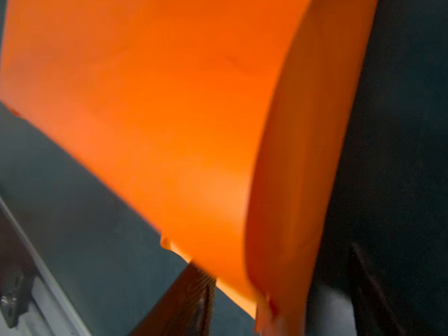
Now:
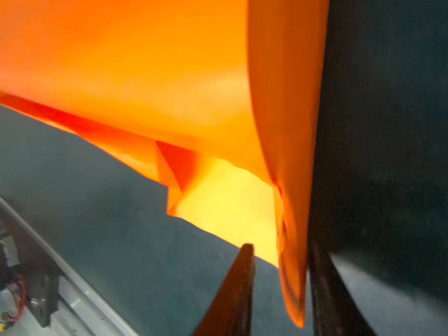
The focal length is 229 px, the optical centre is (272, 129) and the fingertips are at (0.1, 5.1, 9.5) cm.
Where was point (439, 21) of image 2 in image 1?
out of view
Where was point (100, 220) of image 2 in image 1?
[87, 230]
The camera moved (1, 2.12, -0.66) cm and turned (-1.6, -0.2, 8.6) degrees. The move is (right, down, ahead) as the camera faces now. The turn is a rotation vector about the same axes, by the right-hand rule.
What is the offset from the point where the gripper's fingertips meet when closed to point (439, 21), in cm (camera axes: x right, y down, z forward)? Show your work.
Same point in image 1: out of view, so can't triangulate
Estimated depth ≈ 9.4 cm
Right of the camera ≈ 6.8 cm
Down from the camera ≈ -4.1 cm
From the fingertips = (right, down, depth) − fingertips = (6.8, -4.1, 9.4) − (0.1, 5.1, 9.5) = (6.7, -9.2, -0.1) cm
Is that point where the fingertips would close? no
